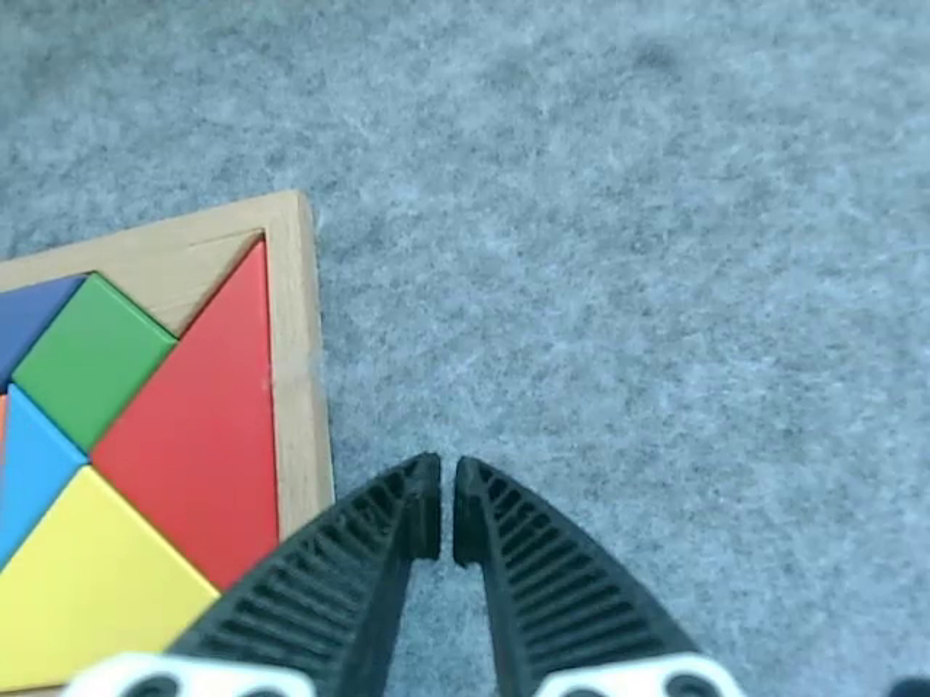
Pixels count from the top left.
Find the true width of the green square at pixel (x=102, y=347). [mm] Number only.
35
